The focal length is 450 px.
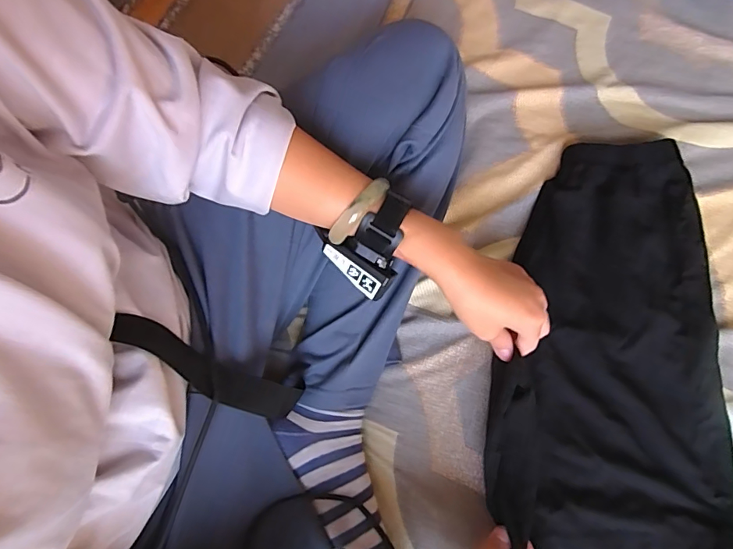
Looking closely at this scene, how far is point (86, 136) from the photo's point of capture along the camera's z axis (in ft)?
0.899

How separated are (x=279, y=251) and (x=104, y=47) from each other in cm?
20.5

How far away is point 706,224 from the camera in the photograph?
50.0cm

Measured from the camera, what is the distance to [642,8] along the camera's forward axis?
58.5 centimetres

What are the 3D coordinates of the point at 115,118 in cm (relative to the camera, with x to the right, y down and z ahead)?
(-14.5, -9.0, 27.3)

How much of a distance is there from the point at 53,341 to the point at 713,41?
2.510ft

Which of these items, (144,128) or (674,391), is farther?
(674,391)

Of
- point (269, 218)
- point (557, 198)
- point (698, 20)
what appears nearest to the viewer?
point (269, 218)

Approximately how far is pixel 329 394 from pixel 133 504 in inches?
7.27

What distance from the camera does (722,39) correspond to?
0.565 meters

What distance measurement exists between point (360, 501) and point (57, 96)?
390 millimetres

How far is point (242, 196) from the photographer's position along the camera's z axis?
36.5 centimetres

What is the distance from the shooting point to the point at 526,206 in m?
0.511

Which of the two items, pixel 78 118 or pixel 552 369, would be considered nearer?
pixel 78 118

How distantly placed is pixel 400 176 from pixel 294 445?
280 millimetres

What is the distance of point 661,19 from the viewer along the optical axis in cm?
58.0

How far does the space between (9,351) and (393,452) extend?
34.2 cm

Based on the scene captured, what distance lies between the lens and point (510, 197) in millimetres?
514

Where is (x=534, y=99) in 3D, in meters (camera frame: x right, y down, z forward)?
(0.206, -0.213, 0.547)

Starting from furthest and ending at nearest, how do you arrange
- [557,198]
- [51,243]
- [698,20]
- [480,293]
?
[698,20], [557,198], [480,293], [51,243]

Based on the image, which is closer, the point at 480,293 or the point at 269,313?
the point at 480,293

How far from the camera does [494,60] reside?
1.861 feet

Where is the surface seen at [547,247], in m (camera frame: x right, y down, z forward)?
(0.198, -0.029, 0.480)
